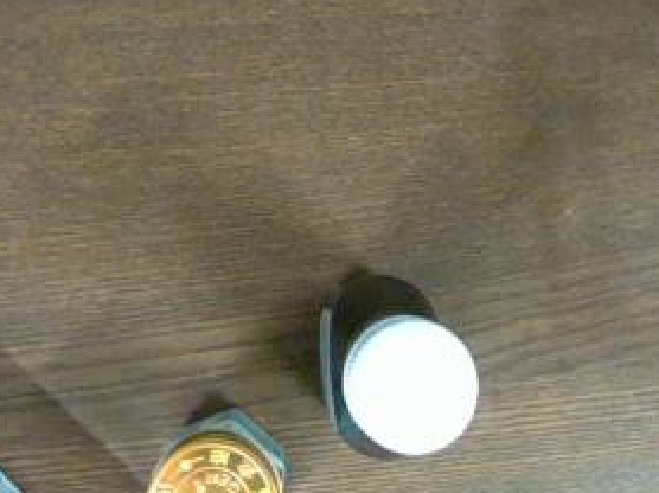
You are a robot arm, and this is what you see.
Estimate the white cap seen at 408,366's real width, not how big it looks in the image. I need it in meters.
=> 0.031
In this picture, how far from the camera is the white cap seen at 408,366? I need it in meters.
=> 0.175
